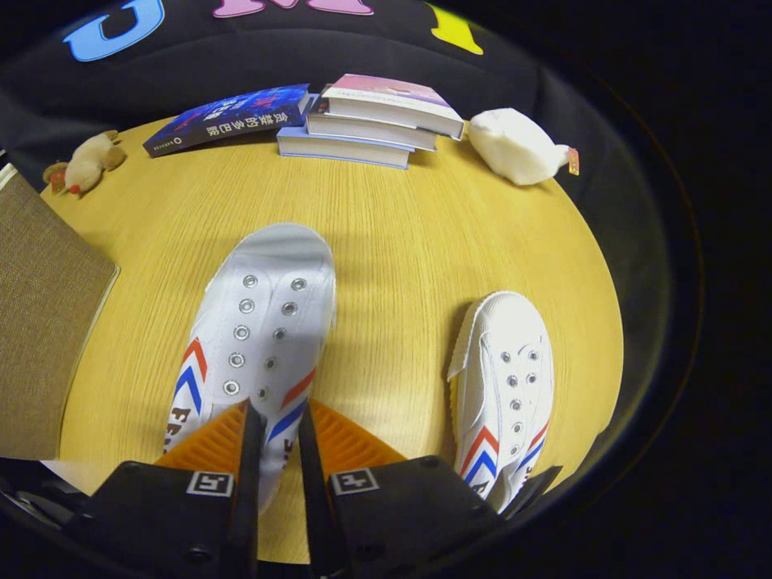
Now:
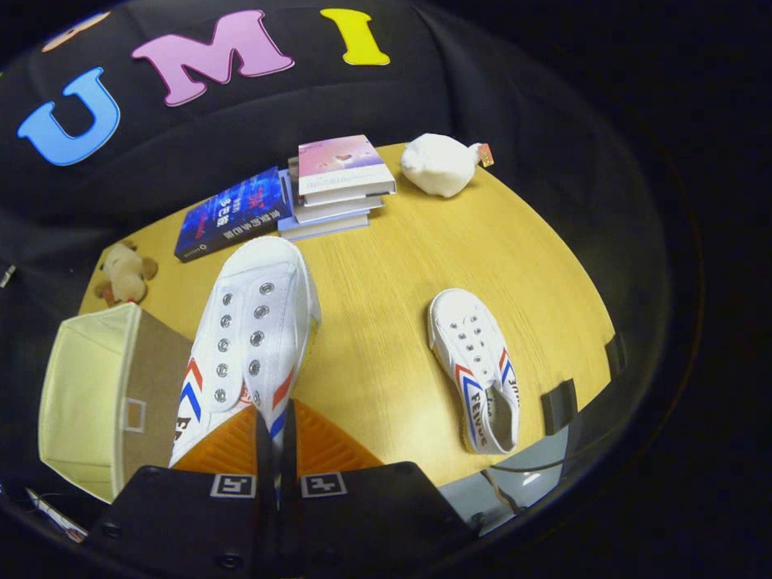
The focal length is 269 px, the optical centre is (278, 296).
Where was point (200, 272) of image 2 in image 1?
[162, 170]
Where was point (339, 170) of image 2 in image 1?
[388, 94]
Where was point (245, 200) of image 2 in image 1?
[251, 101]
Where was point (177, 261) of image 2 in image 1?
[145, 155]
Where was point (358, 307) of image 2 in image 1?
[350, 268]
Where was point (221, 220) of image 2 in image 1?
[211, 115]
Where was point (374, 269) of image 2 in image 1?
[395, 222]
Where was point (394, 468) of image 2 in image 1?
on the gripper
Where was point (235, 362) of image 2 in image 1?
moved
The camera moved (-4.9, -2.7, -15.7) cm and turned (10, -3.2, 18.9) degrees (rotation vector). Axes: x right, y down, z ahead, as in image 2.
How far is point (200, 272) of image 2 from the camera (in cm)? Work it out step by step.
Match in image 1: (162, 170)
Lens distortion: too large to triangulate
Estimated depth ≈ 52.3 cm
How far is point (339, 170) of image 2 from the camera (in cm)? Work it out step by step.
Match in image 1: (388, 94)
Lens distortion: too large to triangulate
Estimated depth ≈ 41.9 cm
